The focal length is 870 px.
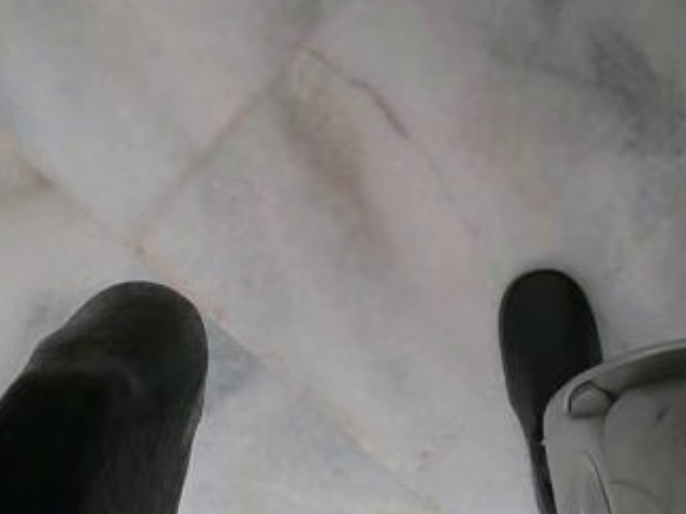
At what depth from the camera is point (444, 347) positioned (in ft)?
2.005

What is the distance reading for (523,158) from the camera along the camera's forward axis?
1.962 feet

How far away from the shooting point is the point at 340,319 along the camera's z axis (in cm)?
62.2

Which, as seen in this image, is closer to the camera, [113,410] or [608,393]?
[113,410]

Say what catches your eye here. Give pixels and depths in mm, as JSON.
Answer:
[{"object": "white marble floor", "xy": [374, 90], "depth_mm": 611}]

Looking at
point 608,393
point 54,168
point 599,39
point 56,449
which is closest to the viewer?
point 56,449

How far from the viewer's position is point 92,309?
9.4 cm

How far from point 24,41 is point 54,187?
10.6 cm

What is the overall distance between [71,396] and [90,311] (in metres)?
0.019

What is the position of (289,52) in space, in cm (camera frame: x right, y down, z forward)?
(-3.6, -14.4, 61.8)

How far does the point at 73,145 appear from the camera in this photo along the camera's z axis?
0.644 meters

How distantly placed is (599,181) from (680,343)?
0.336 m

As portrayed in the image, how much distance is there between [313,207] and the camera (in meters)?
0.621

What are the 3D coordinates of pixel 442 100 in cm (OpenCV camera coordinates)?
(7.0, -10.9, 60.4)

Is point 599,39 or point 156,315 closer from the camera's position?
point 156,315

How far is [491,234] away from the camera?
60.4 cm

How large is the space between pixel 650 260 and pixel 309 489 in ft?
0.966

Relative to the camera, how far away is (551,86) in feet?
1.945
